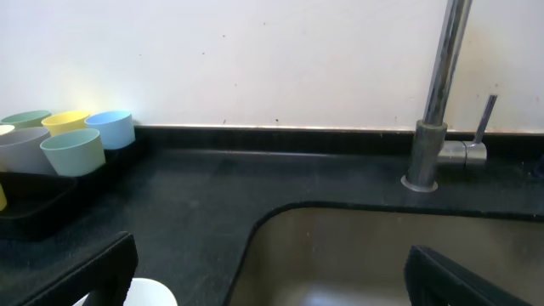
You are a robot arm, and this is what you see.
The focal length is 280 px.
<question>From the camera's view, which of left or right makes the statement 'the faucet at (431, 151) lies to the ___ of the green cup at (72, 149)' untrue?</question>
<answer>left</answer>
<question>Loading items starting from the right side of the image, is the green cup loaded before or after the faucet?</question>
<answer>after</answer>
